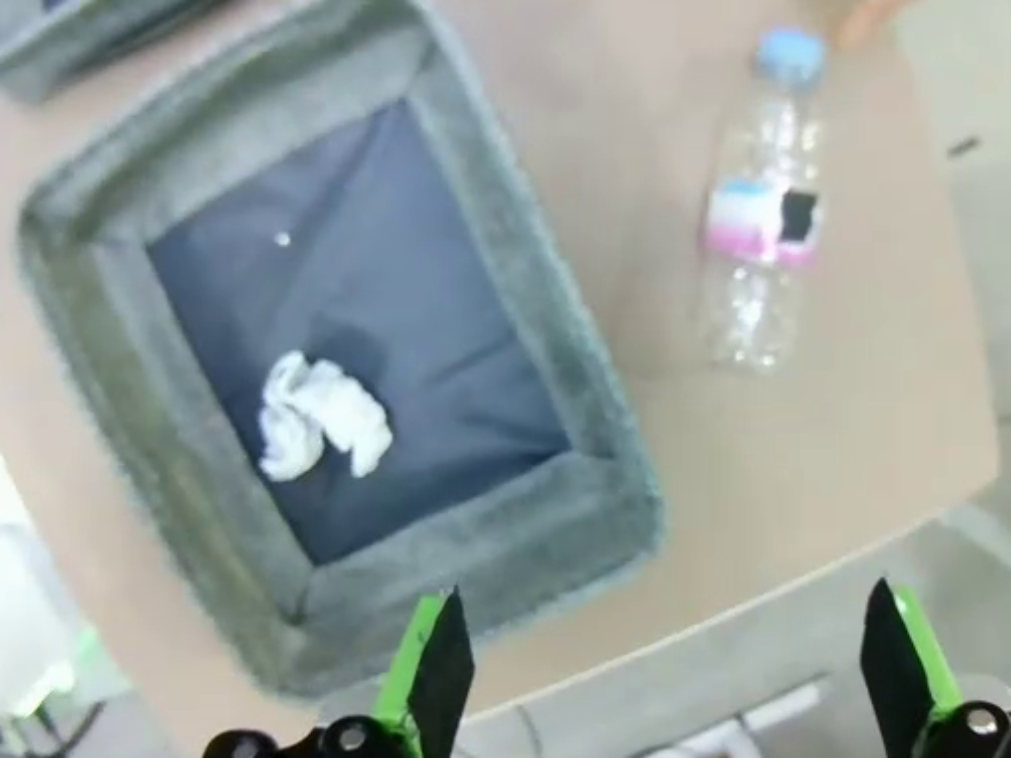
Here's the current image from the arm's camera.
<question>If this photo were rotated 180 degrees, which would then sit nearer the top edge, the blue cap near [793, 52] or the bottle near [765, 211]? Format: JSON</question>
<answer>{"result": "the bottle"}</answer>
<question>If objects were handed over in order from the top of the image to the bottom, which of the blue cap near [793, 52] or the bottle near [765, 211] would be handed over last? Format: JSON</question>
<answer>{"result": "the bottle"}</answer>
<question>Suppose a camera move to centre the blue cap near [793, 52] is too large. Which side of centre will the blue cap near [793, 52] end up on, left or right? Format: JSON</question>
<answer>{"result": "left"}</answer>
